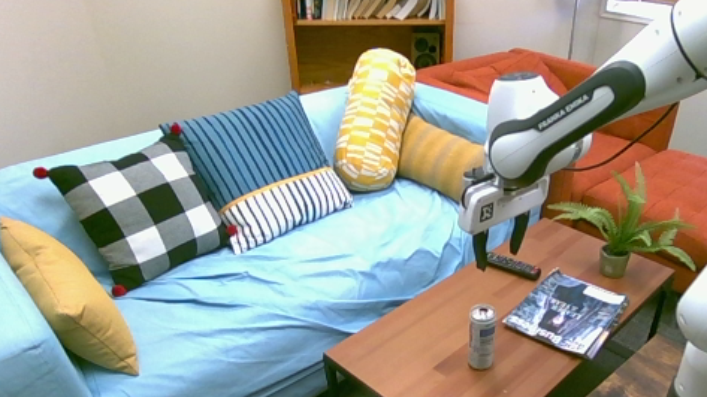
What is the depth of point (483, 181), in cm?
98.8
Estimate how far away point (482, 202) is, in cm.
99.0
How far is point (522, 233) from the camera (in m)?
1.124
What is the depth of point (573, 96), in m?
0.764
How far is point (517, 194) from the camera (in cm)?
105.2
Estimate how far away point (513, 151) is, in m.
0.836
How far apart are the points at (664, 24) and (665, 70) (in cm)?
5.4
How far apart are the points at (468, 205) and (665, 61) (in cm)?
38.2
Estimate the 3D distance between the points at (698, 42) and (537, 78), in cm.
28.2
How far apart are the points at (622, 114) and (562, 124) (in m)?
0.077
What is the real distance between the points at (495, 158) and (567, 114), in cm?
12.8
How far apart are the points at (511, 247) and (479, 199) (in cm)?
19.7
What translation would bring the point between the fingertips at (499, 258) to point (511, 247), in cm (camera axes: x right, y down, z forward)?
2.5, -2.4, 2.1
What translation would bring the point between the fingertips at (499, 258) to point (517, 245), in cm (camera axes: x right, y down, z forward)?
3.5, -2.6, 0.7
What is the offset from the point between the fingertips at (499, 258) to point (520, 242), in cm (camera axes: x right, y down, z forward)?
4.0, -3.2, 0.4
